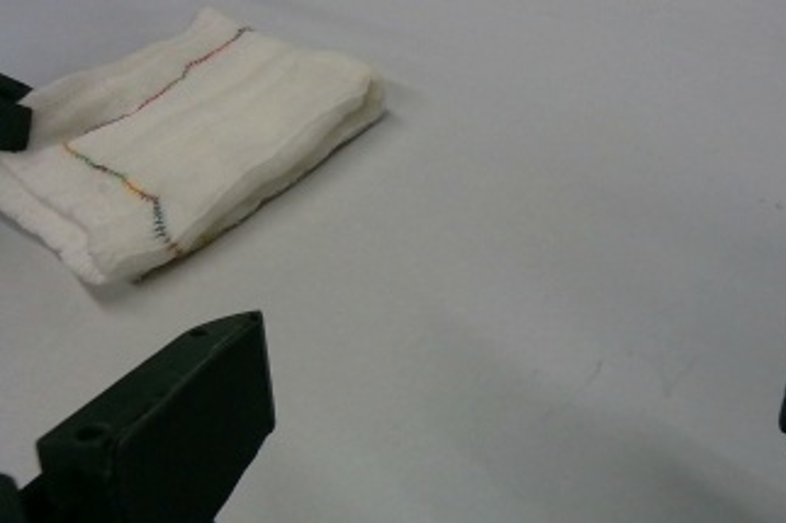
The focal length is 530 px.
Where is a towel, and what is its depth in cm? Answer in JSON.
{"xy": [181, 135], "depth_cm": 22.5}
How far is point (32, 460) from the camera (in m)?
0.16
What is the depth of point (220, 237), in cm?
20.6
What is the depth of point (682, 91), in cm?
20.9
